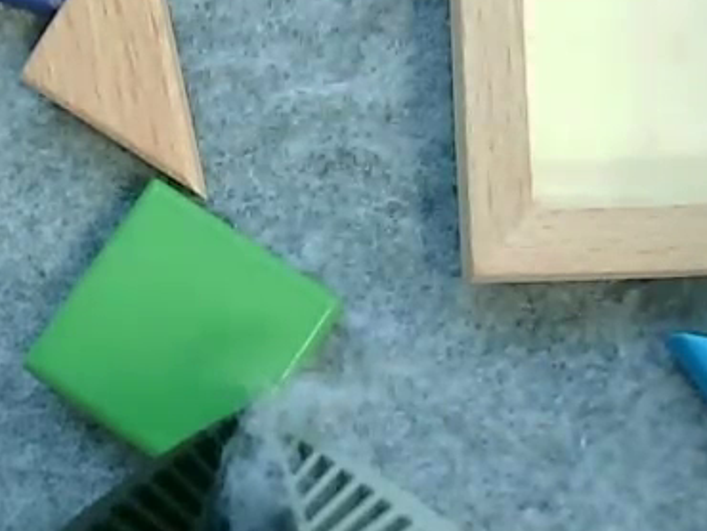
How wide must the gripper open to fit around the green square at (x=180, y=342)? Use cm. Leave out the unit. 3.3
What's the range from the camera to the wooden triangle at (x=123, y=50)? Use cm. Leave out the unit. 13.4
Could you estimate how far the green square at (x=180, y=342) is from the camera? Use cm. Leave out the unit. 12.9
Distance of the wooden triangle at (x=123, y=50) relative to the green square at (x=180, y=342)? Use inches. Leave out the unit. 1.8
